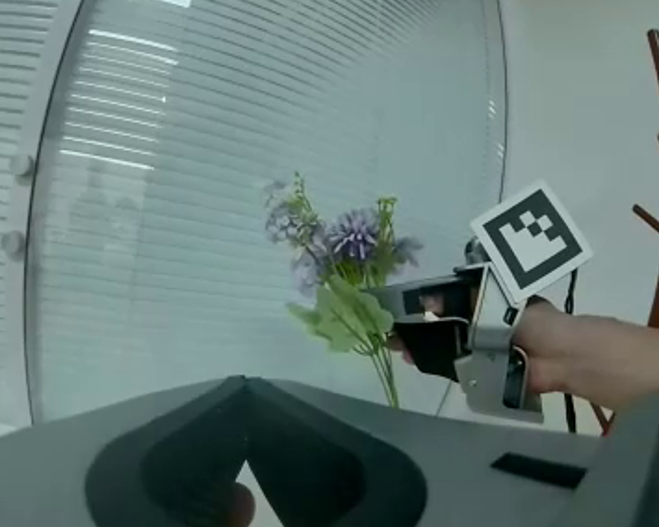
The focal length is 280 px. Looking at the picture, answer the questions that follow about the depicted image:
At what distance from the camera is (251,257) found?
1.452ft

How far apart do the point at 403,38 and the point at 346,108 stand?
0.875 ft

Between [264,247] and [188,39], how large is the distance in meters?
0.36

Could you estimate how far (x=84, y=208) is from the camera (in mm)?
282

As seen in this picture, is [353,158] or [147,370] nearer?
[147,370]

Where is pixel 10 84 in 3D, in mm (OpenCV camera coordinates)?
(-406, -244, 167)

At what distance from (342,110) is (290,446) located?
0.53 meters

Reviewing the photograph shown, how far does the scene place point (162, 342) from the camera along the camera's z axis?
15.27 inches

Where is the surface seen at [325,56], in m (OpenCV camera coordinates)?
(0.014, -0.373, 0.442)

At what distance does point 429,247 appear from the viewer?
68.5cm

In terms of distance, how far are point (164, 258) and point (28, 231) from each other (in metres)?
0.20

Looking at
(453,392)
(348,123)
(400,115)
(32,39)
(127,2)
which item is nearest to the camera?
(32,39)

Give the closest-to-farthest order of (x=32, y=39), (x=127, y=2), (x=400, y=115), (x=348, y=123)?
(x=32, y=39)
(x=127, y=2)
(x=348, y=123)
(x=400, y=115)

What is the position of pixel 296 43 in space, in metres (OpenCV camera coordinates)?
(-0.036, -0.380, 0.405)

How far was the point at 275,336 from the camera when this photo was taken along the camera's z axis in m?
0.50

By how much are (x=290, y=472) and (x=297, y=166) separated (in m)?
0.44

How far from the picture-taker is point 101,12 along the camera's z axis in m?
0.22

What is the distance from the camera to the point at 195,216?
37.8 cm

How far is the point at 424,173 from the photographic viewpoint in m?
0.63

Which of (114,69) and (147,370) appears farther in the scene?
(147,370)

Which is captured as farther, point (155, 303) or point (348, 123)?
point (348, 123)

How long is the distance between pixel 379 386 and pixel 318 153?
566mm

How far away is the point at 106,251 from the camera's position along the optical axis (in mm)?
312
